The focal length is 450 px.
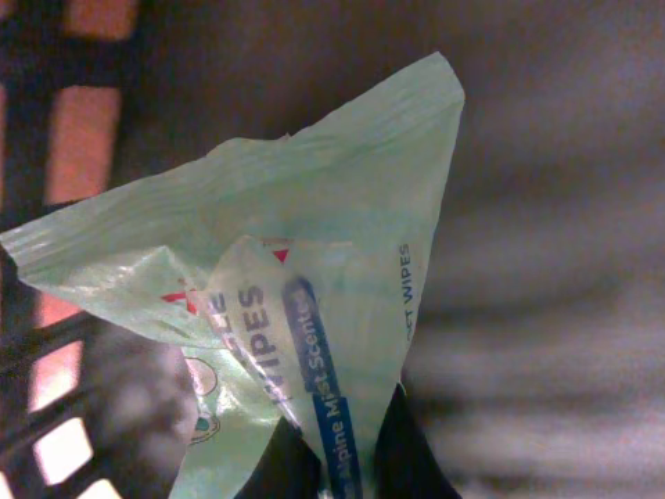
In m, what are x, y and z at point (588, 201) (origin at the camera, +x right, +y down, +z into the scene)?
(0.059, -0.011, 0.101)

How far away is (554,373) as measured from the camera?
0.380ft

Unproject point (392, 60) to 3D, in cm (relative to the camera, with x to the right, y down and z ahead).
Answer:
(1.4, -4.4, 10.4)

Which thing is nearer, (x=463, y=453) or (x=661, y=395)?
(x=661, y=395)

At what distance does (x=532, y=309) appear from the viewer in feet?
0.37

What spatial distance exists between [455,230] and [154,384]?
0.356 feet

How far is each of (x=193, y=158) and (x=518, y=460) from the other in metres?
0.13

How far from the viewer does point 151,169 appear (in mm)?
125

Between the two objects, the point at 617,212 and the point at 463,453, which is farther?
the point at 463,453

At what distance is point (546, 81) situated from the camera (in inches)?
3.77

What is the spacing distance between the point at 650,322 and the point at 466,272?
0.05 m

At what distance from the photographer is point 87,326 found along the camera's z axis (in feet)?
0.44

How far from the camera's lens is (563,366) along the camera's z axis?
115 mm

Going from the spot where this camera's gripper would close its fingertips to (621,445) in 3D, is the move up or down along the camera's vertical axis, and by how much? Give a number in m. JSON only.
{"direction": "down", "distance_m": 0.018}

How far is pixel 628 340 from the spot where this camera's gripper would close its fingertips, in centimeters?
7.3

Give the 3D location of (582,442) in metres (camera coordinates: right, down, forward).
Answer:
(0.068, 0.053, 0.118)

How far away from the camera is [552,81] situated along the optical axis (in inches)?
3.76

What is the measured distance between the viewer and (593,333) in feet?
0.36

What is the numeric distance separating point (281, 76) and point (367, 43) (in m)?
0.02

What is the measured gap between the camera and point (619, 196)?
0.10 m

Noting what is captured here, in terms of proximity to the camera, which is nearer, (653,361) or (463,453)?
(653,361)

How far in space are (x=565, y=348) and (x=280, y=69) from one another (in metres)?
0.10

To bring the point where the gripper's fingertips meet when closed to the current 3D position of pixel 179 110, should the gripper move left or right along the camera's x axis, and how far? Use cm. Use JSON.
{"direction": "left", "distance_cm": 4.3}

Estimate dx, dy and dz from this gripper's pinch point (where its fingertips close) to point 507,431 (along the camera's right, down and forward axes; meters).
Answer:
(0.046, 0.018, 0.029)

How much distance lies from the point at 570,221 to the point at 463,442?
71 millimetres
